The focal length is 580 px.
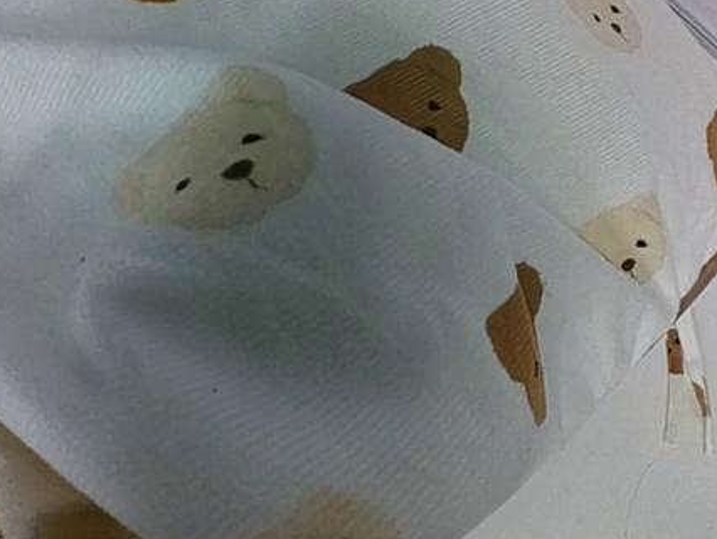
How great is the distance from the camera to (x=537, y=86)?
7.34 inches

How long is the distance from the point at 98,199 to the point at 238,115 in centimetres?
3.9

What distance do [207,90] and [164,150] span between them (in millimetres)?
19

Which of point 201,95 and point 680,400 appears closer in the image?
point 201,95

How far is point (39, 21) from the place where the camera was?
13.0cm

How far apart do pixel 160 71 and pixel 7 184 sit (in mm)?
46

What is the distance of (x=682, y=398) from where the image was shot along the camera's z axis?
357 mm

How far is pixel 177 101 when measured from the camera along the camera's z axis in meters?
0.130

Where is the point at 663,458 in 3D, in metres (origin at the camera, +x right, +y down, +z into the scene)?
(0.208, 0.130, 0.344)

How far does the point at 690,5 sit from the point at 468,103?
43.9 cm

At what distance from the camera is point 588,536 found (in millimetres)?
320

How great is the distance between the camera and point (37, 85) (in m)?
0.122

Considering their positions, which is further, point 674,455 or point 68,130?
point 674,455

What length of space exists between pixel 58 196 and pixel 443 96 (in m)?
0.116

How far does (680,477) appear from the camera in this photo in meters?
0.345

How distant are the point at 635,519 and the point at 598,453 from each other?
0.194ft

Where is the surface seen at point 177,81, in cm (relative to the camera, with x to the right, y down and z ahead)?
(-4.4, -4.6, 13.1)

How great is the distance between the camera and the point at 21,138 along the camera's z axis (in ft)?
0.393

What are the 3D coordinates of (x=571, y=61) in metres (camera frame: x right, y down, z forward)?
(0.079, -0.075, 0.193)

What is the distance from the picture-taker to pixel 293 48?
0.160 metres

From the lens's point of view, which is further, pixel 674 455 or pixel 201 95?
pixel 674 455
